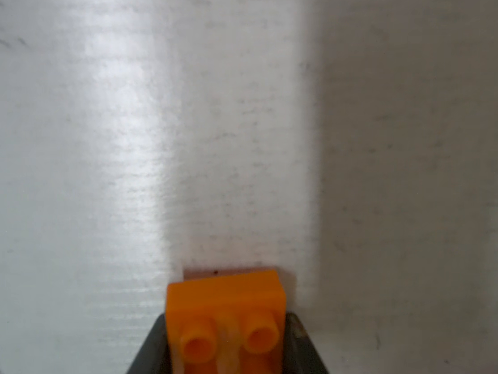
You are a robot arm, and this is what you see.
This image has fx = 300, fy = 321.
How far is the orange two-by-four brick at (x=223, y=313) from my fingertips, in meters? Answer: ~0.020 m.
